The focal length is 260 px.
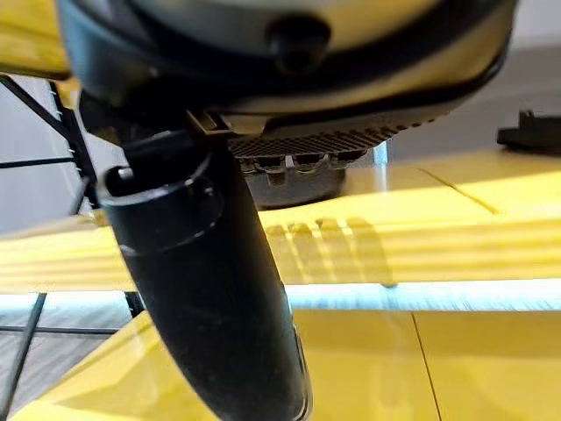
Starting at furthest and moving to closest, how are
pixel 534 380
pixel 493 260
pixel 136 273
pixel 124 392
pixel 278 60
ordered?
pixel 124 392
pixel 534 380
pixel 493 260
pixel 136 273
pixel 278 60

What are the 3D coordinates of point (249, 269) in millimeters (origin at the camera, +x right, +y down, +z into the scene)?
(-8, 14, 74)

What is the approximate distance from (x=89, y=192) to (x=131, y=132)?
97.2 cm

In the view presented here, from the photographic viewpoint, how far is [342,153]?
93 millimetres

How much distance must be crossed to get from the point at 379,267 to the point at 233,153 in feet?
0.51

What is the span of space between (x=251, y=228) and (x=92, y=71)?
48 mm

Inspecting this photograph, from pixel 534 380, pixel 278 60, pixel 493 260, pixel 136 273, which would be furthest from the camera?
pixel 534 380

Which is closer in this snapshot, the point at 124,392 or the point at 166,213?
the point at 166,213

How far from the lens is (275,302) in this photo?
84 millimetres

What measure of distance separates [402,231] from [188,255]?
0.533 ft

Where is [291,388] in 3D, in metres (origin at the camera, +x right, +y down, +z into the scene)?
(0.004, 0.057, 0.090)

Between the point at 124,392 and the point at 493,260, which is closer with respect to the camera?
the point at 493,260

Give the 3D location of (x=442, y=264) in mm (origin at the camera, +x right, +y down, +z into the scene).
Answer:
(111, 31, 181)

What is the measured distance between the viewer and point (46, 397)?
64.8 centimetres

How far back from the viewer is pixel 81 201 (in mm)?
827

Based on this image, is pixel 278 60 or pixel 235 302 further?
pixel 235 302

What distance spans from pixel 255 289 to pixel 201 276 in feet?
0.06

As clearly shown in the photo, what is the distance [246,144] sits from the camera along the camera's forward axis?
2.83 inches

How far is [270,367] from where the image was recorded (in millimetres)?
83

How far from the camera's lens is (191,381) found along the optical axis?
0.276ft

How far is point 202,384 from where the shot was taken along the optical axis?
8.2 centimetres

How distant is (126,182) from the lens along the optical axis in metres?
0.06

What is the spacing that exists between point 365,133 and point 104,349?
1.02 meters
